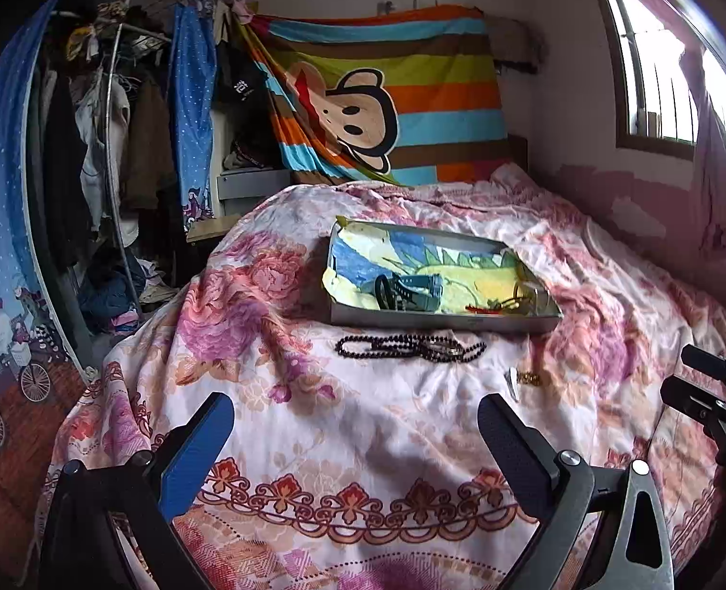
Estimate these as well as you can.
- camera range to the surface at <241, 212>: 1409 mm.
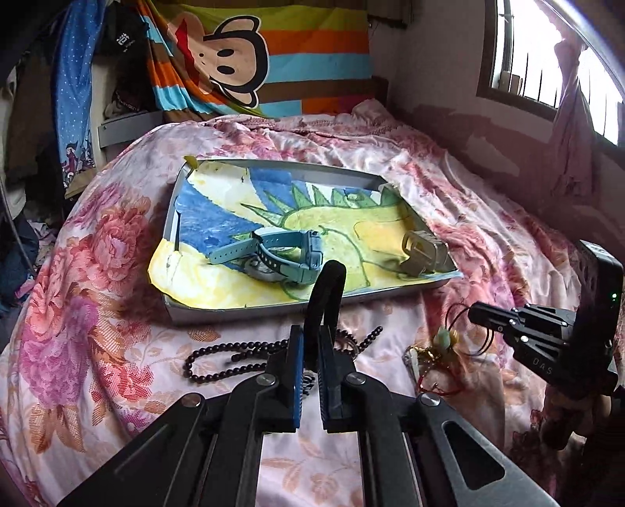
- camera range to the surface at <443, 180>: 763 mm.
